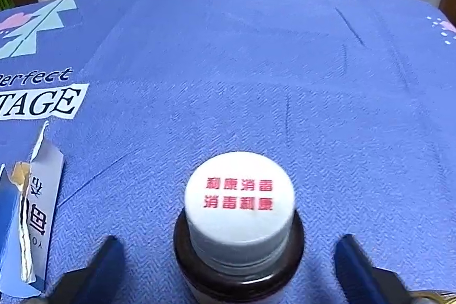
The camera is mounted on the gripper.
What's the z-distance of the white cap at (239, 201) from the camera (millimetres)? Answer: It's 83 mm away.
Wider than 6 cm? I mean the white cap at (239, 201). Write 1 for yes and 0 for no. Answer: 0
